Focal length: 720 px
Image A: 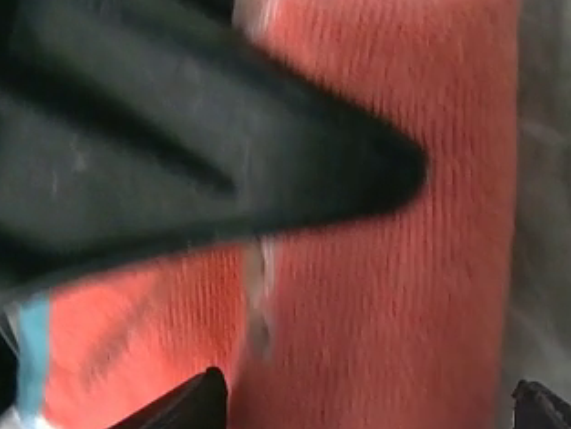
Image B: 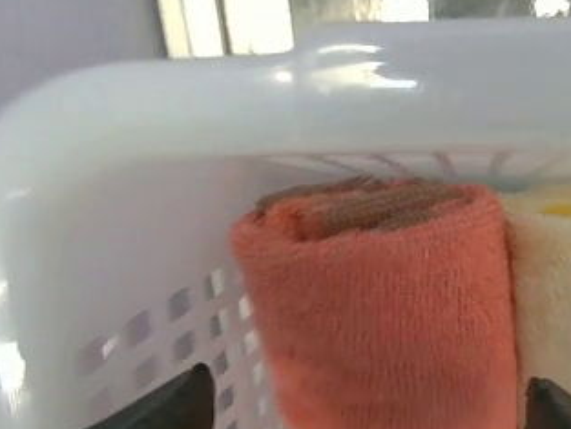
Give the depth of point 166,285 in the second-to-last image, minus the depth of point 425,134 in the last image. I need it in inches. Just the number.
3.3
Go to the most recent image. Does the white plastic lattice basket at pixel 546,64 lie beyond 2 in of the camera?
Yes
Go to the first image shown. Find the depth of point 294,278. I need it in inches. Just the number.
5.4
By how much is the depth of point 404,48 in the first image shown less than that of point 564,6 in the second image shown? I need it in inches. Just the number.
2.3
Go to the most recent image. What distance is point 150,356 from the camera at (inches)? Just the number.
5.9
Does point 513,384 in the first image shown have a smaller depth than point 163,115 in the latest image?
No
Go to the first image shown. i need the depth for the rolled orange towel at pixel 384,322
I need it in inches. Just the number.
5.2
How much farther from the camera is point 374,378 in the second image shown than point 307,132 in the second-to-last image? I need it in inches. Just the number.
0.9
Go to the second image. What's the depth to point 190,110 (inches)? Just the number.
4.4
